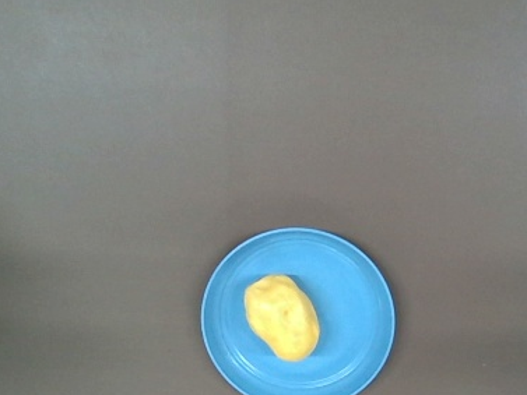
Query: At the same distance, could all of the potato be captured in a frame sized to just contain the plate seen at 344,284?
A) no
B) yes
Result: B
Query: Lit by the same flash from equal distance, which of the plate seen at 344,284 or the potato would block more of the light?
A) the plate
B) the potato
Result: A
